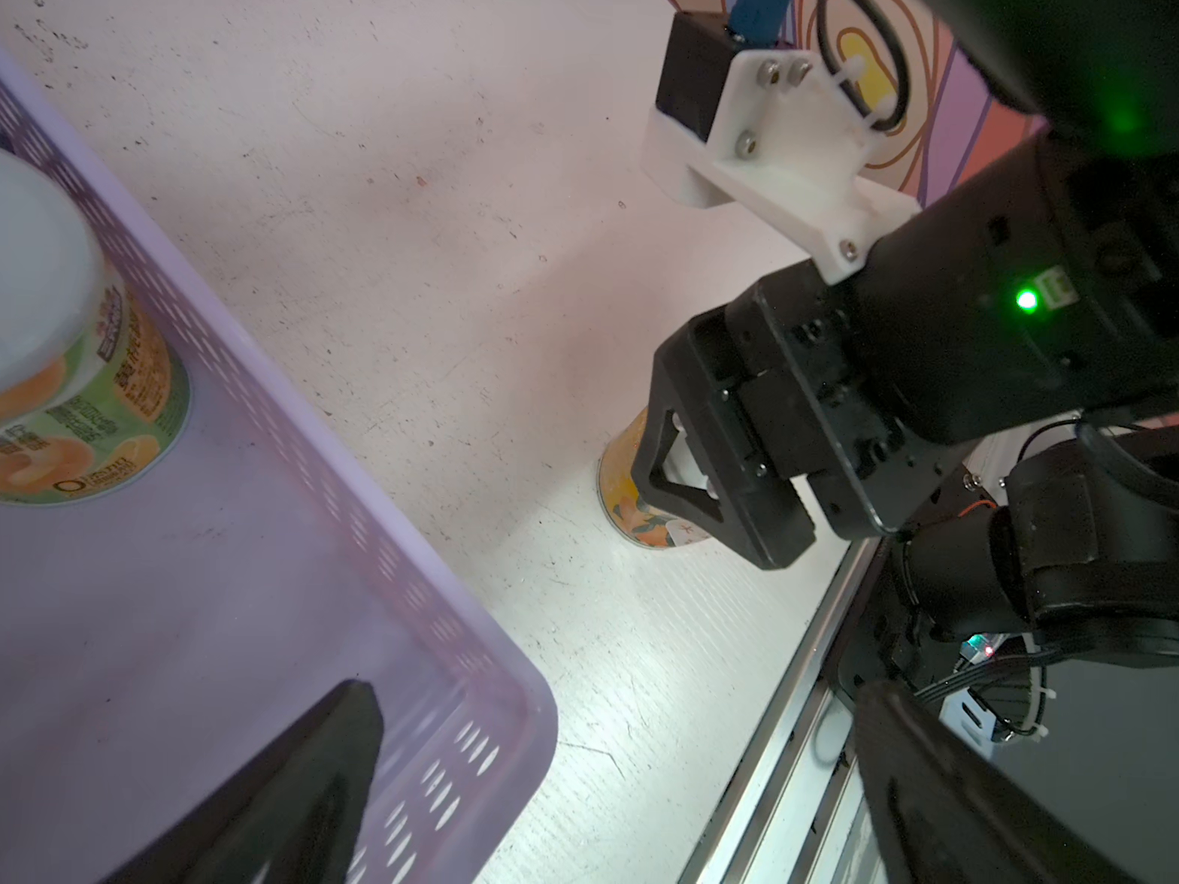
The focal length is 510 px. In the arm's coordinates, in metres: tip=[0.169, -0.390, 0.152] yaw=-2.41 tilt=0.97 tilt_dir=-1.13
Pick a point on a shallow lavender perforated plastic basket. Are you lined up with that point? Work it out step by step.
Shallow lavender perforated plastic basket: at (119, 637)
Spot straight below the gripper: (538, 699)
Offset right in the picture: about -0.127 m
Offset up in the picture: about 0.017 m
Picture right, in the arm's axes = (cos(yaw), sin(yaw)) = (cos(-2.41), sin(-2.41)) = (-0.744, -0.668)
Picture up, in the arm's axes = (-sin(yaw), cos(yaw)) = (0.668, -0.744)
Move = offset right * picture right + offset up * picture up = -0.127 * (-0.744, -0.668) + 0.017 * (0.668, -0.744) = (0.106, 0.072) m
New position = tip + move = (0.169, -0.390) + (0.106, 0.072) = (0.275, -0.318) m
Length of the move = sqrt(0.106^2 + 0.072^2) = 0.128 m
Lined up (within 0.02 m)? 0.128 >= 0.02, so no
